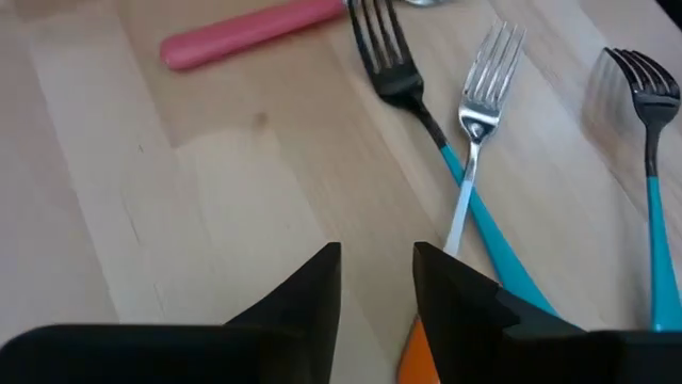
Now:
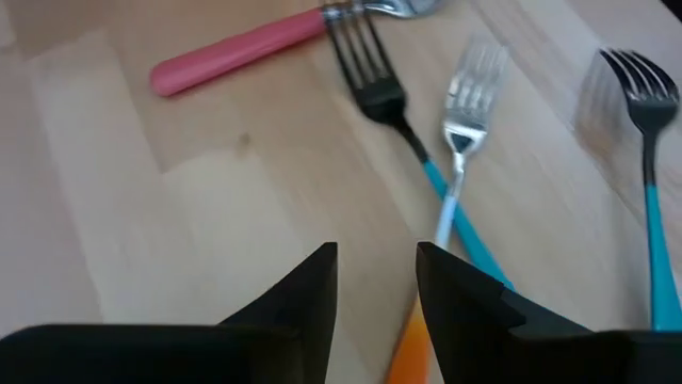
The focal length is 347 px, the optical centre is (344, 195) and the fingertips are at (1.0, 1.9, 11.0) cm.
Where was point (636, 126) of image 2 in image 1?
[641, 120]
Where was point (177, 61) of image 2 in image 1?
[190, 35]
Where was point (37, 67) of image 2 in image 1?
[35, 33]
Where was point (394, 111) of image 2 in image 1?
[411, 96]
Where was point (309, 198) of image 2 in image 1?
[326, 183]
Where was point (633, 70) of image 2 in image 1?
[638, 68]
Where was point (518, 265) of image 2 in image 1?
[532, 251]
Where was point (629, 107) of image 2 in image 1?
[634, 101]
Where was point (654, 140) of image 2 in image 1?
[657, 134]
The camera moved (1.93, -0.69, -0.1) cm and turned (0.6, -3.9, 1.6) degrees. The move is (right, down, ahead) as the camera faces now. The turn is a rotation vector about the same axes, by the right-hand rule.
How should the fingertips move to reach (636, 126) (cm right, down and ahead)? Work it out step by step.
In image 1: (641, 120)
Lens distortion: small
Without the rotation = (641, 120) rotated by (-0.6, 3.9, -1.6) degrees = (681, 110)
Parallax in x = 681 - 636 = 45 px
Pixels from centre = 681 - 344 = 337 px
Depth = (focal length · move right - pixels from centre · move ahead) / parallax = (347 · 1.93 - 337 · (-0.1)) / 45 = (669.71 - (-33.7)) / 45 = 703.41 / 45 = 15.6 cm
Right of the camera ≈ 13.4 cm
Down from the camera ≈ -3.2 cm
From the fingertips = (right, down, depth) - fingertips = (13.4, -3.2, 15.6) - (1.0, 1.9, 11.0) = (12.4, -5.1, 4.6) cm
Between the fingers? no
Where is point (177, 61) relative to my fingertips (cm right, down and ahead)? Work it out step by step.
In image 1: (190, 35)
Lens distortion: small
Without the rotation = (190, 35) rotated by (-0.6, 3.9, -1.6) degrees = (214, 48)
Parallax in x = 214 - 177 = 37 px
Pixels from centre = 214 - 344 = -130 px
Depth = (focal length · move right - pixels from centre · move ahead) / parallax = (347 · 1.93 - (-130) · (-0.1)) / 37 = (669.71 - 13) / 37 = 656.71 / 37 = 17.7 cm
Right of the camera ≈ -8.7 cm
Down from the camera ≈ -7.0 cm
From the fingertips = (right, down, depth) - fingertips = (-8.7, -7.0, 17.7) - (1.0, 1.9, 11.0) = (-9.7, -8.9, 6.7) cm
Between the fingers? no
